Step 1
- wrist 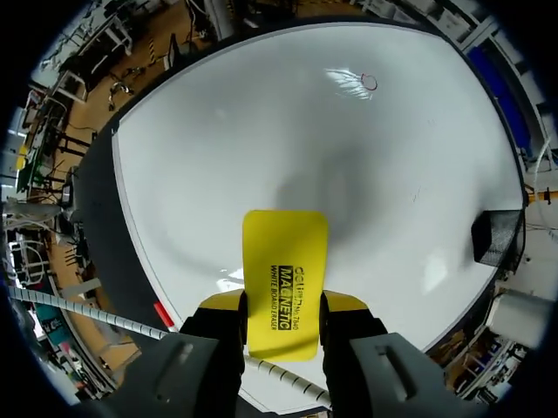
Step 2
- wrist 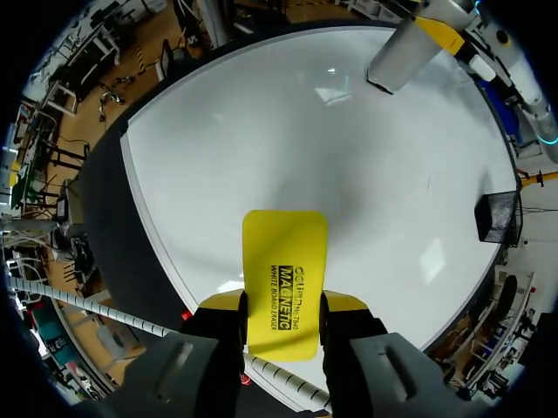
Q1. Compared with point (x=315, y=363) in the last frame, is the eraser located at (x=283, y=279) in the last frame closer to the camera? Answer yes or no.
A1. Yes.

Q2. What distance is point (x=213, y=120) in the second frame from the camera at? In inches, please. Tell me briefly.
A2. Depth: 7 in.

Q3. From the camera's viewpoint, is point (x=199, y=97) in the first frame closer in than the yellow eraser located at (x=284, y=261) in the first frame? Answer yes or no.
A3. No.

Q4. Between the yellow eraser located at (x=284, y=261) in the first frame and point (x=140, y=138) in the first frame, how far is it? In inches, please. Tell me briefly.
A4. Around 10 in.

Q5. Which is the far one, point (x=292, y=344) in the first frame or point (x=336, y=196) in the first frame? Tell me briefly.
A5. It's point (x=336, y=196) in the first frame.

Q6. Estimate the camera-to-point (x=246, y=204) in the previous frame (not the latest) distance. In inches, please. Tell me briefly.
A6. The depth is 7 in.

